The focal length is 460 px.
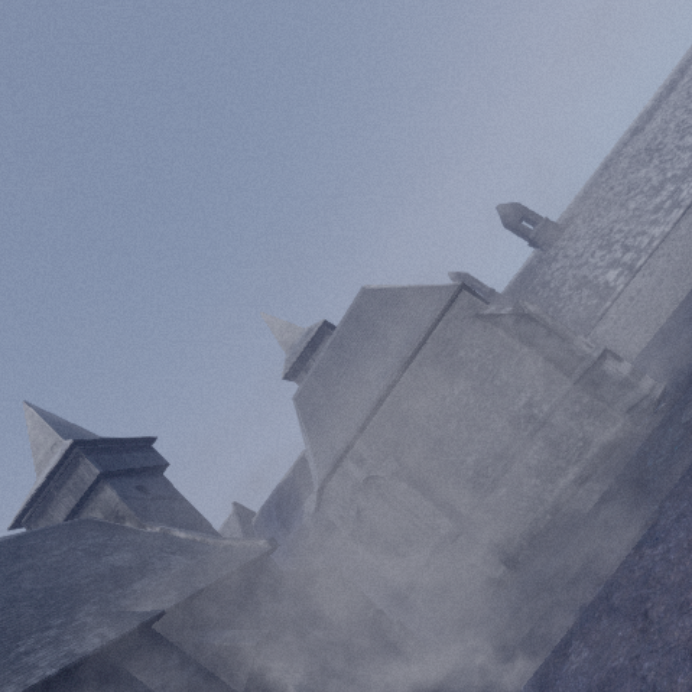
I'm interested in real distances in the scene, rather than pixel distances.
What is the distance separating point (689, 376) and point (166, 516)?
757 inches

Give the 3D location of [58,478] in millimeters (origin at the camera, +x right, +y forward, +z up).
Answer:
(-10916, 18309, -5197)

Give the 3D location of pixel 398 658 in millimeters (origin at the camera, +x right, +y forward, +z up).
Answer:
(1690, 13851, -9917)

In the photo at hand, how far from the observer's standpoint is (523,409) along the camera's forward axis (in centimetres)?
1593

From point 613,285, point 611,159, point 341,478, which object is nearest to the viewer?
point 341,478

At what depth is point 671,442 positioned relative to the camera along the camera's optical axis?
10.9 meters

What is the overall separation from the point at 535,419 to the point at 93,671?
14.0 meters

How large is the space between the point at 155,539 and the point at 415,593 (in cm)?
953

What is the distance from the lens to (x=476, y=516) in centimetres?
1646

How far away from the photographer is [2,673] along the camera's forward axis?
27.2ft

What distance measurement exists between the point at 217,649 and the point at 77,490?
10128mm

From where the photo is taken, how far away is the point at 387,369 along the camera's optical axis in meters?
18.5

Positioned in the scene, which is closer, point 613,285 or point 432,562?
point 432,562

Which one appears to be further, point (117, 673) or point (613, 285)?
point (613, 285)

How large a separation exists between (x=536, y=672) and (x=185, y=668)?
25.1ft

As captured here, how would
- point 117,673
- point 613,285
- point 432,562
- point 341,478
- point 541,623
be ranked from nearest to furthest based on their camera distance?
point 117,673
point 541,623
point 432,562
point 341,478
point 613,285

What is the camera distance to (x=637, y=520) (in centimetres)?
938

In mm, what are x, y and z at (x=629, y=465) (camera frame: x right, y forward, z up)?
(8189, 12486, -3480)

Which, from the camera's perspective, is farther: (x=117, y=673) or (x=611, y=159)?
(x=611, y=159)

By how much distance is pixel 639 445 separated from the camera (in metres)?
13.0

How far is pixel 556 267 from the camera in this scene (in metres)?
30.2

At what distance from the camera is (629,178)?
96.6ft

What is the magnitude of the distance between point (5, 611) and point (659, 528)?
14232mm
